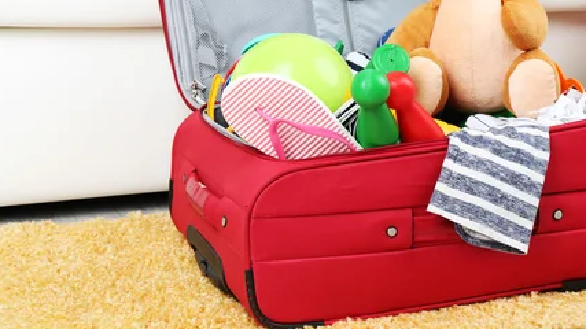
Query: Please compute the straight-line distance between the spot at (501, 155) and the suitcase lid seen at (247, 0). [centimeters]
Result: 57.4
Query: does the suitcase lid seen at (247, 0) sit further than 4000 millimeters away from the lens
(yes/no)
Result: No
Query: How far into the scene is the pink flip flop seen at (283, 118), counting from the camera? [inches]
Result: 72.3
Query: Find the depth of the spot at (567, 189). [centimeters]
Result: 186.6
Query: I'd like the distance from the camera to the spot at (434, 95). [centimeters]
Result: 195.3
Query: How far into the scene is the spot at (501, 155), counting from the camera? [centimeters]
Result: 180.7
